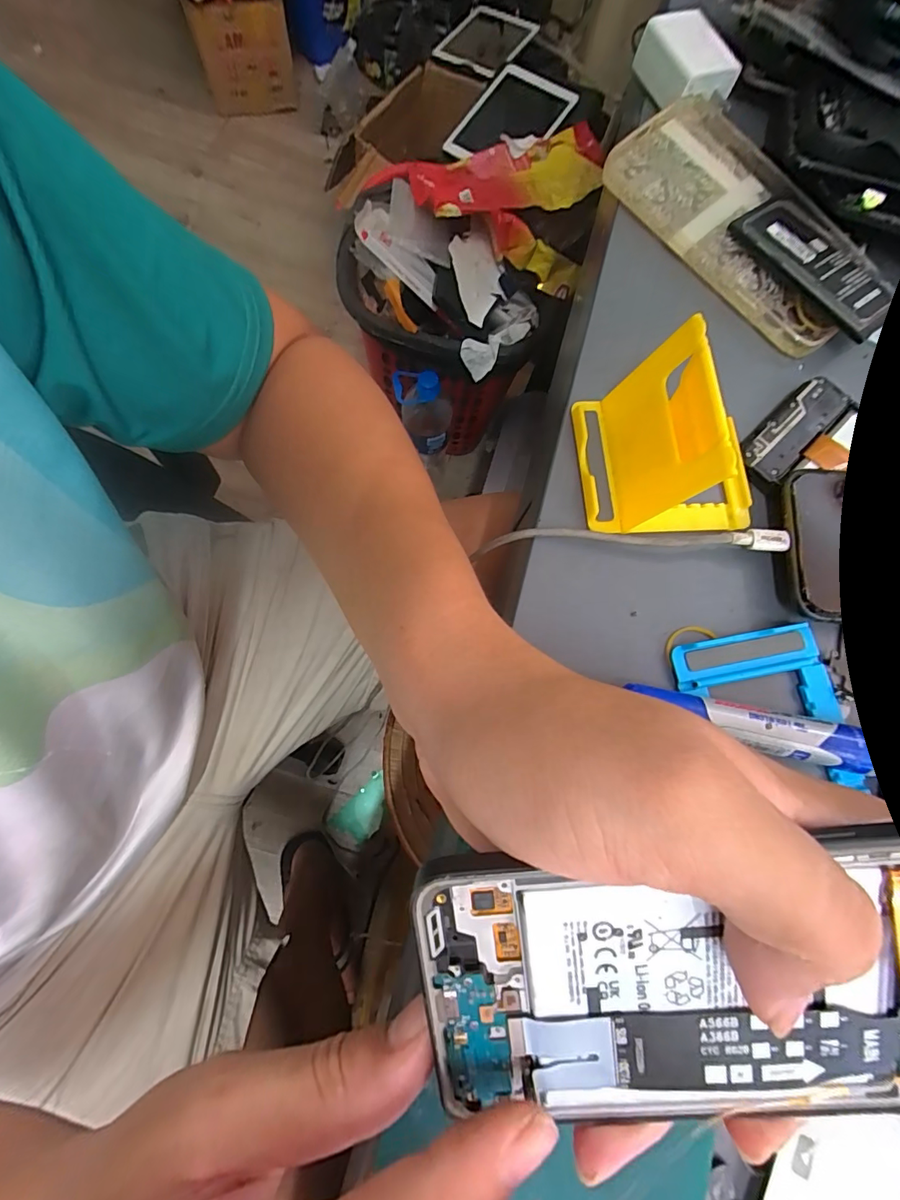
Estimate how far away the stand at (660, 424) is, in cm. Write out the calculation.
Opposite edges: (695, 314), (695, 531)
Actual size ≈ 9.5 cm
Size in the image = 531 - 314 = 217 px
Focal length ≈ 480 px
Distance from the camera = focal length * actual size / size in the image = 480 * 9.5 / 217 = 21.0 cm
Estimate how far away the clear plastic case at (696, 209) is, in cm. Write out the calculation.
Opposite edges: (630, 133), (834, 335)
Actual size ≈ 16.3 cm
Size in the image = sqrt((834 - 630)^2 + (335 - 133)^2) = 287 px
Distance from the camera = focal length * actual size / size in the image = 480 * 16.3 / 287 = 27.3 cm
